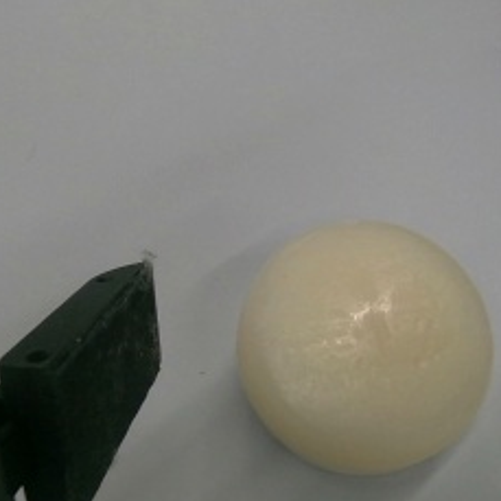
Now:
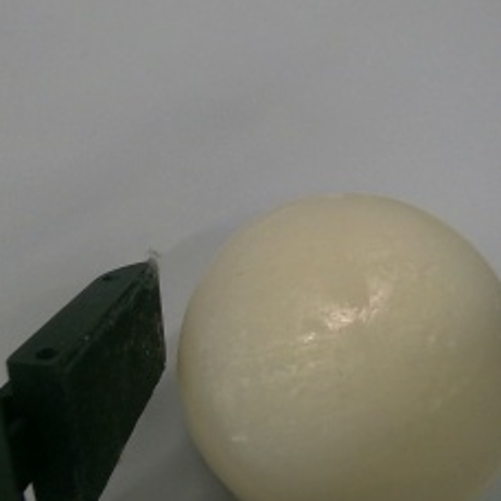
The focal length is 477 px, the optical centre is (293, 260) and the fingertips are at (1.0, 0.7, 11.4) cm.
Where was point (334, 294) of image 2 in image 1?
[352, 291]
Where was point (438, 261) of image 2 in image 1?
[428, 269]
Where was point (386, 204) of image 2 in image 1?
[388, 228]
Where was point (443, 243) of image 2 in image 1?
[432, 257]
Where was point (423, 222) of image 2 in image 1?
[417, 241]
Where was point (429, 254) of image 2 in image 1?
[422, 265]
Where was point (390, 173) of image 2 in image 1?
[393, 206]
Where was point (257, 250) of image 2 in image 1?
[294, 260]
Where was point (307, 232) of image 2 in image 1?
[330, 248]
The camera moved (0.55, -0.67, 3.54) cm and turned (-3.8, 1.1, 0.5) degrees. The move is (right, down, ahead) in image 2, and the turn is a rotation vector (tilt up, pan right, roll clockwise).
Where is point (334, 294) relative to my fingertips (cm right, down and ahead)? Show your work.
Same point in image 1: (352, 291)
Lens distortion: small
Without the rotation = (352, 291) rotated by (3.8, -1.1, -0.5) degrees = (343, 259)
Shift in y = 259 - 294 = -35 px
Pixels from centre = 259 - 260 = -1 px
Depth = (focal length × move down - pixels from centre × move ahead) / shift = (477 × (-0.67) - (-1) × 3.54) / (-35) = (-319.59 - (-3.54)) / (-35) = -316.05 / (-35) = 9.0 cm
Right of the camera = (x - centre x) × depth / focal length = (334 - 293) × 9.0 / 477 = 0.8 cm
Down from the camera = (y - centre y) × depth / focal length = (294 - 260) × 9.0 / 477 = 0.6 cm
From the fingertips = (right, down, depth) - fingertips = (0.8, 0.6, 9.0) - (1.0, 0.7, 11.4) = (-0.2, -0.1, -2.4) cm
If I closed now, would that point be between the fingertips? yes
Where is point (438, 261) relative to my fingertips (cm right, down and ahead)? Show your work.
Same point in image 1: (428, 269)
Lens distortion: small
Without the rotation = (428, 269) rotated by (3.8, -1.1, -0.5) degrees = (418, 236)
Shift in y = 236 - 261 = -25 px
Pixels from centre = 236 - 260 = -24 px
Depth = (focal length × move down - pixels from centre × move ahead) / shift = (477 × (-0.67) - (-24) × 3.54) / (-25) = (-319.59 - (-84.96)) / (-25) = -234.63 / (-25) = 9.4 cm
Right of the camera = (x - centre x) × depth / focal length = (438 - 293) × 9.4 / 477 = 2.9 cm
Down from the camera = (y - centre y) × depth / focal length = (261 - 260) × 9.4 / 477 = 0.0 cm
From the fingertips = (right, down, depth) - fingertips = (2.9, 0.0, 9.4) - (1.0, 0.7, 11.4) = (1.9, -0.7, -2.0) cm
If I closed now, would that point be between the fingertips? maybe
